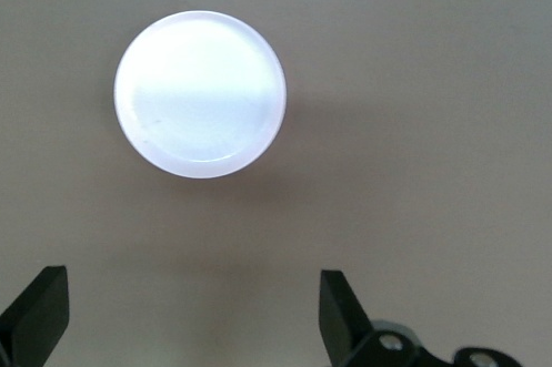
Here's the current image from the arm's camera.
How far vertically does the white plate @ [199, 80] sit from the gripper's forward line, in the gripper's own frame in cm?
The TCP, moving up or down in the tool frame to center on the white plate @ [199, 80], needs to go 7.1 centimetres up.

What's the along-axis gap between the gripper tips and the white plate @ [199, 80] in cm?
To be level with the white plate @ [199, 80], the gripper must still advance 32.5 centimetres.

